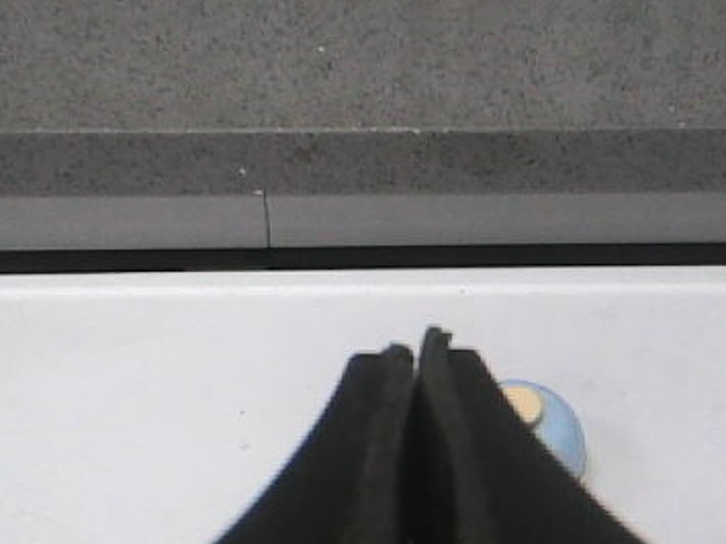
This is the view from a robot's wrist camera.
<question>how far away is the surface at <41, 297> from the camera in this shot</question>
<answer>54.0 centimetres</answer>
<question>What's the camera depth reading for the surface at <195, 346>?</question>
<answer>51.0 centimetres</answer>
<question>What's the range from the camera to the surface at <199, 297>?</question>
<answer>53.5 centimetres</answer>
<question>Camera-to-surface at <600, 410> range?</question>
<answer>47.3 centimetres</answer>
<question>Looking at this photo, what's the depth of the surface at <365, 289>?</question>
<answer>53.7 centimetres</answer>
